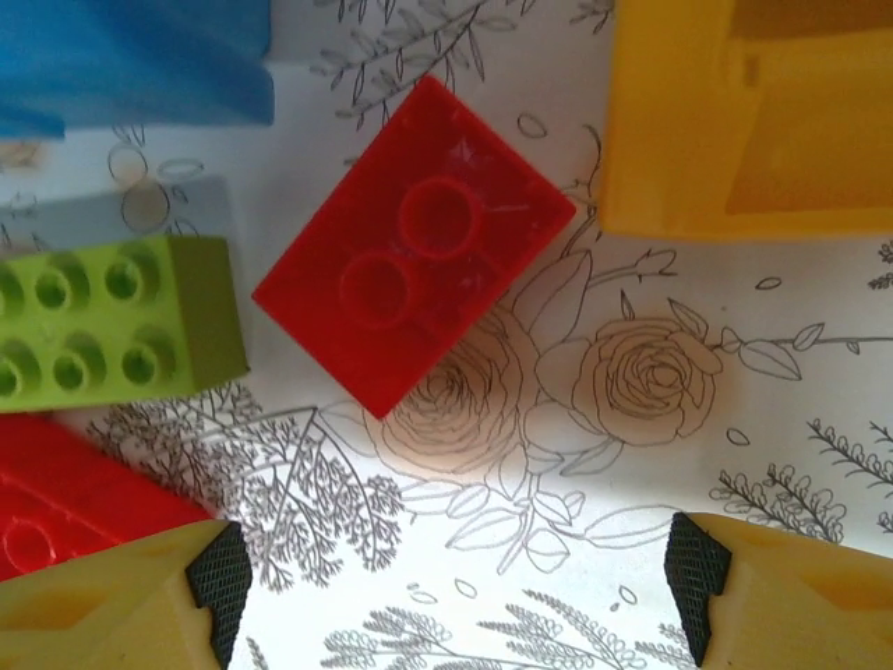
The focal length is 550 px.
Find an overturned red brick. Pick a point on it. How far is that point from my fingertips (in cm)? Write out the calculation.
Where the fingertips would meet: at (457, 542), depth ≈ 9.3 cm
Overturned red brick: at (415, 260), depth ≈ 9.3 cm
Ahead = object depth - fingertip depth = 9.3 - 9.3 = 0.0 cm
Right of the fingertips ≈ -0.7 cm
Down from the fingertips ≈ -4.8 cm
Total distance = √(ahead² + right² + down²) = √(0.0² + (-0.7)² + (-4.8)²) = 4.9 cm
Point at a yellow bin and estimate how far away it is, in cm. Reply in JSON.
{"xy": [754, 113], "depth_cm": 6.0}
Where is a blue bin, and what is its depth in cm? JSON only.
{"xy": [133, 57], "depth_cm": 6.5}
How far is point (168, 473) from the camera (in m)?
0.132
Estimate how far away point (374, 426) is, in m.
0.119
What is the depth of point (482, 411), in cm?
11.4
